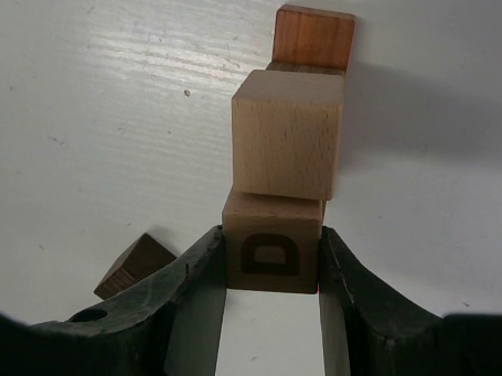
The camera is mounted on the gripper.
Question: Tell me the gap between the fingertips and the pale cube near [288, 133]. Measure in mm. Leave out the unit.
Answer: 44

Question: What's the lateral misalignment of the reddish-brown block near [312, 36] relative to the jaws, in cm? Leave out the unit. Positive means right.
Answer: +1.4

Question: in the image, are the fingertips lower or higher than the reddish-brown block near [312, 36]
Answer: lower

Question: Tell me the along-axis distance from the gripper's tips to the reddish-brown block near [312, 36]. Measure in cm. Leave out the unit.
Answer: 6.7

